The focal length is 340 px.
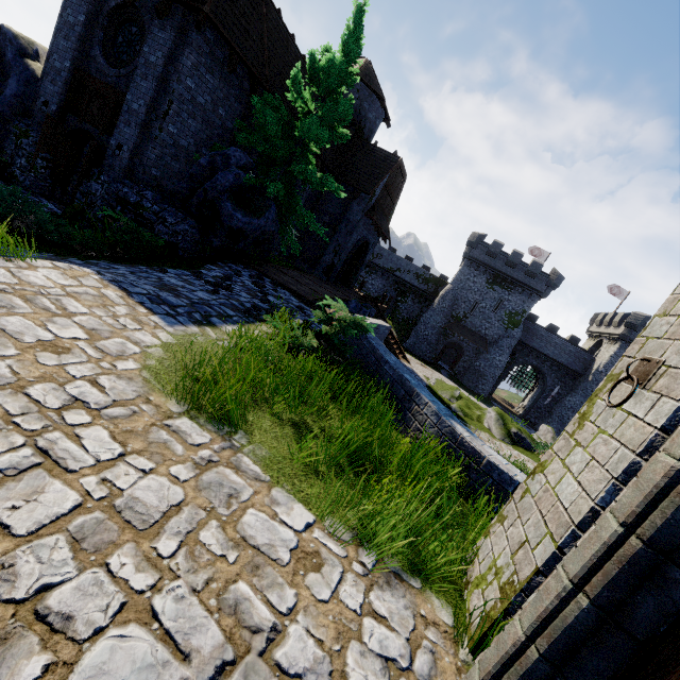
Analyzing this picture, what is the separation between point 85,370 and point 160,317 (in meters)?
1.83

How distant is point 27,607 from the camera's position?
4.70 feet

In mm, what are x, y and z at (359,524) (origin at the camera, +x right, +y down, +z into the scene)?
(168, 1579, 2912)

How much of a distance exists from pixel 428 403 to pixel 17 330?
4.92 metres

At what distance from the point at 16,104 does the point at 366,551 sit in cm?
1841

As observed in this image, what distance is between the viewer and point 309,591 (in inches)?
84.7

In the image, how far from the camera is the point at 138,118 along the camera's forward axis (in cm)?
1084

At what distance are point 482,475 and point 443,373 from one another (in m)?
40.0

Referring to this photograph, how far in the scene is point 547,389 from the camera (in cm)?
4441

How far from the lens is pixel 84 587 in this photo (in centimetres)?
159

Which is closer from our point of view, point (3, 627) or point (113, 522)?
point (3, 627)

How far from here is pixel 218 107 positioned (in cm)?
1219

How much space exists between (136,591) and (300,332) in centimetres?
483

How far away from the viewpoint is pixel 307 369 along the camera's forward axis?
16.7ft

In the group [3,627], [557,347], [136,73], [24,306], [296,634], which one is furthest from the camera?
[557,347]

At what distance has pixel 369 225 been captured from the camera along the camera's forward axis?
2336 centimetres

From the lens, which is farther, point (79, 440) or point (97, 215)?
point (97, 215)

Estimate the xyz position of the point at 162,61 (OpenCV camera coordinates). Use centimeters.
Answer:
(-547, -857, 1045)

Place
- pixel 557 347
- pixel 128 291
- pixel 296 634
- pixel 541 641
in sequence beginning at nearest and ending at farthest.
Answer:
pixel 541 641, pixel 296 634, pixel 128 291, pixel 557 347

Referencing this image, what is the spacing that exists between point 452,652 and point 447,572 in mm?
726

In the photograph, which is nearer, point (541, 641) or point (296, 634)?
point (541, 641)

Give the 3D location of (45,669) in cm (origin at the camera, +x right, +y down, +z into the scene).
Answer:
(-113, 127, 130)

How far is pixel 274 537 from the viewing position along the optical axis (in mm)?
2385
